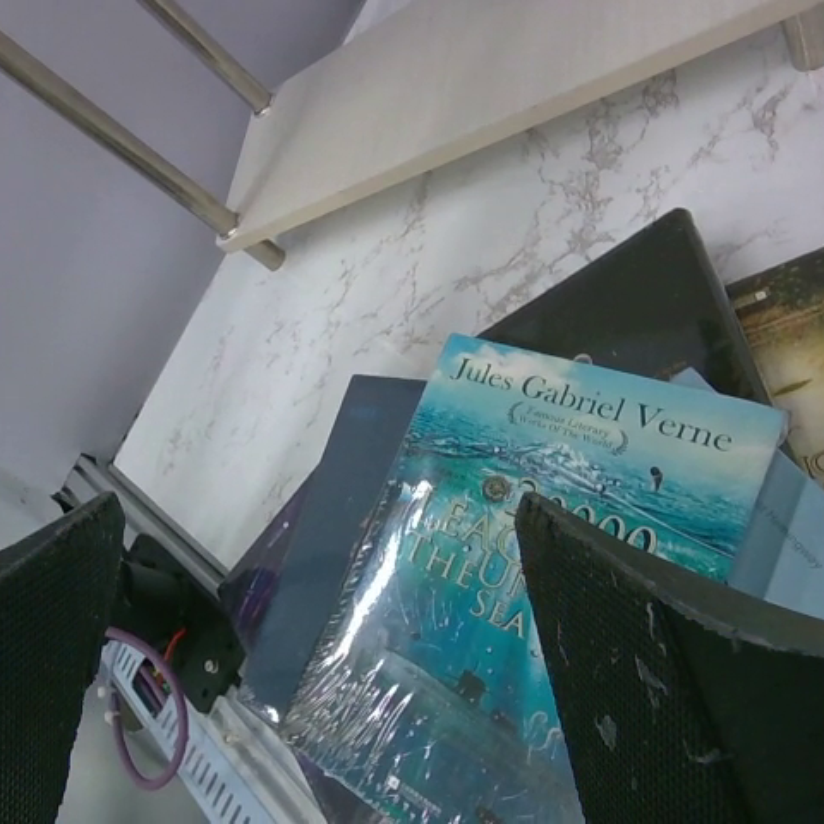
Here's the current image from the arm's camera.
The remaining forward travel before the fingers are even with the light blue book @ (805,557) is 4.1 centimeters.
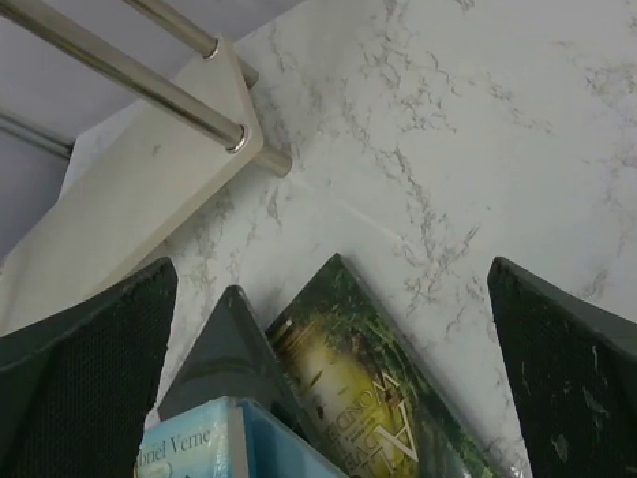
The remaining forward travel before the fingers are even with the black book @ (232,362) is 9.6 centimeters.
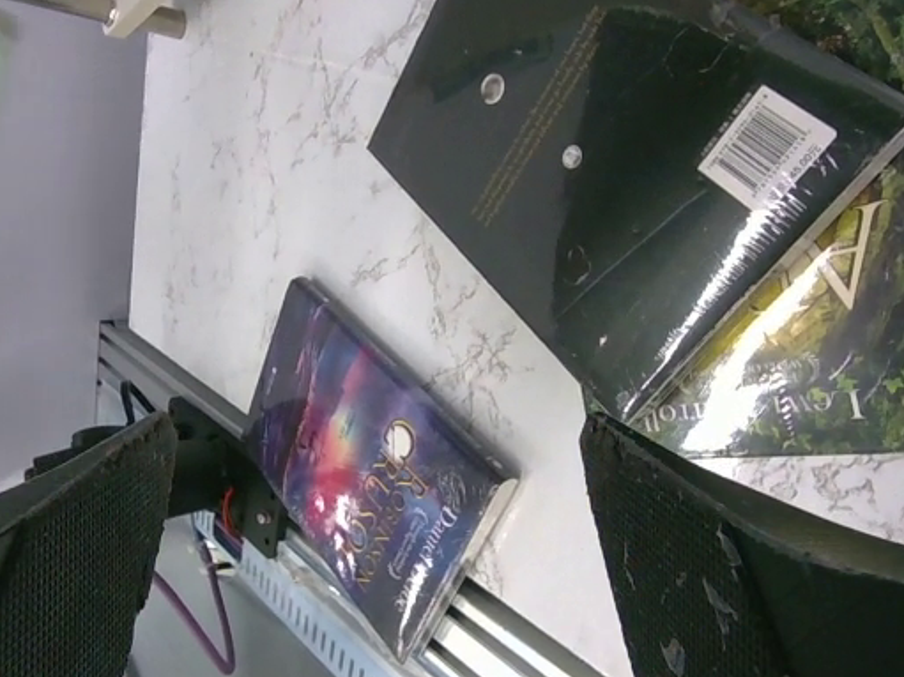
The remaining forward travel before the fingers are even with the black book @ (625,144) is 15.8 centimeters.
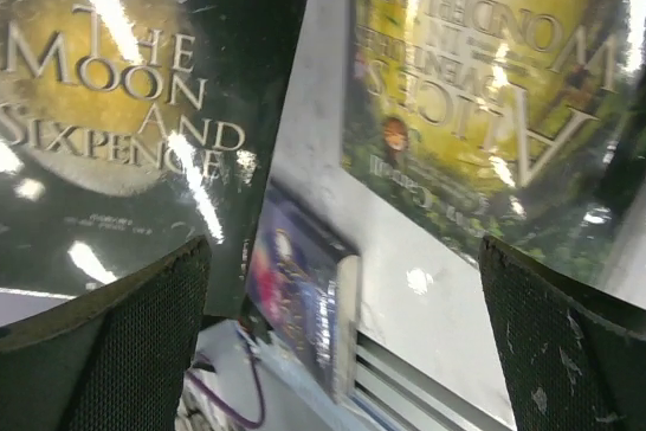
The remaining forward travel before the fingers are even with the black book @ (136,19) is 9.5 centimeters.
